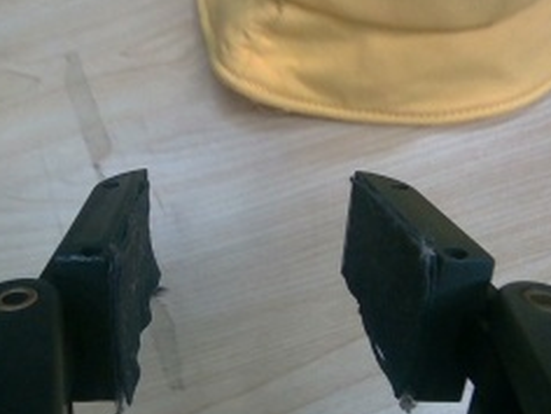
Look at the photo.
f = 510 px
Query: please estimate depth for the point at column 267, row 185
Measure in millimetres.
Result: I'd estimate 205 mm.
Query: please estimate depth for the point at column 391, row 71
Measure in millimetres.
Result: I'd estimate 198 mm.
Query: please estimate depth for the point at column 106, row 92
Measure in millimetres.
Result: I'd estimate 213 mm.
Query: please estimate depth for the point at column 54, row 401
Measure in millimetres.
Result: I'd estimate 52 mm.
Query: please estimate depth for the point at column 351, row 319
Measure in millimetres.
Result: I'd estimate 192 mm.
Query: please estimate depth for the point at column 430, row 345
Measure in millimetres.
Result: I'd estimate 82 mm.
